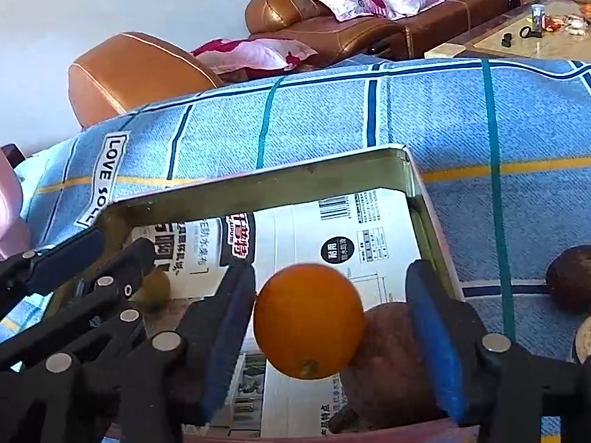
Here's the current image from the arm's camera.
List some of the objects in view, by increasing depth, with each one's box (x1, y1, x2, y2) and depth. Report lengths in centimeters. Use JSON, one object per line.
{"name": "brown round vegetable", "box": [340, 302, 444, 428], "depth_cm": 10.2}
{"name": "brown leather sofa", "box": [68, 32, 222, 128], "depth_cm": 94.9}
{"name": "pink floral pillow", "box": [192, 38, 317, 78], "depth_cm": 130.3}

